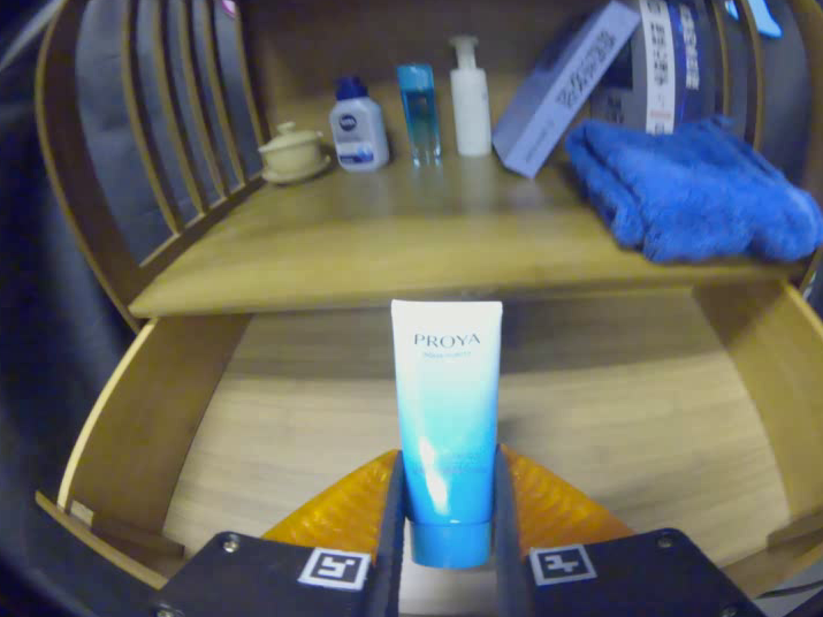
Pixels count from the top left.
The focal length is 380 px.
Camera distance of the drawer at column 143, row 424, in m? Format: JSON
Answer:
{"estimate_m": 0.206}
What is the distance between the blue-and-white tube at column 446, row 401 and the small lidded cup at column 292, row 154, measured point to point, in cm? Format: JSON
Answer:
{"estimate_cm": 39.6}
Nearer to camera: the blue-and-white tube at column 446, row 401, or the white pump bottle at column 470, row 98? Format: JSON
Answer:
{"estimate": "blue-and-white tube"}
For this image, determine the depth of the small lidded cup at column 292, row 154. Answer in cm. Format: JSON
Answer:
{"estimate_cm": 37.5}
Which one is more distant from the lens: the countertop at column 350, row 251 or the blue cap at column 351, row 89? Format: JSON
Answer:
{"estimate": "blue cap"}
